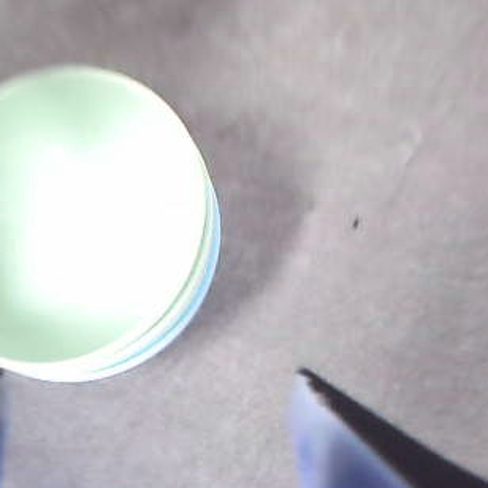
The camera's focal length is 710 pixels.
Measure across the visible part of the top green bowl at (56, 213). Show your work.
True size ≈ 13.2 cm
Edge pixels: (21, 77), (91, 355)
Size in the image = √((91 − 21)² + (355 − 77)²) = 287 px
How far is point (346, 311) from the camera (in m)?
0.351
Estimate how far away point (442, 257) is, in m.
0.348
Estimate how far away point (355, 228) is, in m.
0.362
